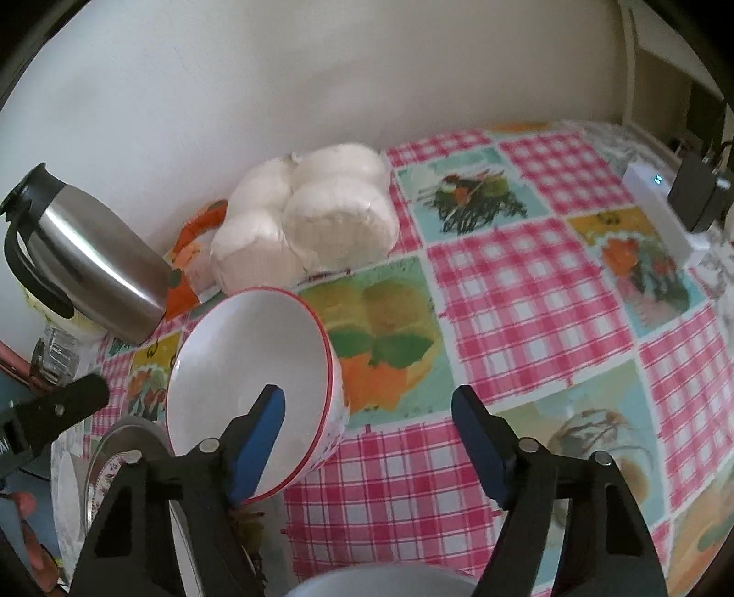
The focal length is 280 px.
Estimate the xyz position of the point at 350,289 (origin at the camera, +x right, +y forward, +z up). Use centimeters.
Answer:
(-1.1, 20.4, 1.9)

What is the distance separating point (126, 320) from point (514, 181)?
44.6 centimetres

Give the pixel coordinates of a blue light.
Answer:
(658, 180)

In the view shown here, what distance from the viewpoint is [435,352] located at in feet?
0.538

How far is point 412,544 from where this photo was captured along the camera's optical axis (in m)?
0.113

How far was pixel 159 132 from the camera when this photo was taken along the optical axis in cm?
23.7

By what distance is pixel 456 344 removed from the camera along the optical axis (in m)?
0.162

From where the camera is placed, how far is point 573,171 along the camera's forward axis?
0.199 m

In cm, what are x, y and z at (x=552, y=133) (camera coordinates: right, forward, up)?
(22.4, 23.0, 21.9)

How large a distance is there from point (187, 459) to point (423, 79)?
15.72 inches

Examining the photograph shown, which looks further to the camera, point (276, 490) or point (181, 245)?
point (181, 245)

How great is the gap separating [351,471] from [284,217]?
0.539 ft

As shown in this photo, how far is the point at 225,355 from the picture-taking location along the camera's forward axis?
6.39 inches

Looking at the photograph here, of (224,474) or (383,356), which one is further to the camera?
(383,356)

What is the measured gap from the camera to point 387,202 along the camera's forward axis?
17.5cm

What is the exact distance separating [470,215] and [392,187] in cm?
8.7

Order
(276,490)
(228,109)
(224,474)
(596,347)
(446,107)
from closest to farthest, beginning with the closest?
1. (224,474)
2. (276,490)
3. (596,347)
4. (228,109)
5. (446,107)

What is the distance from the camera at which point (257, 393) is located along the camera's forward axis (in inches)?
6.98
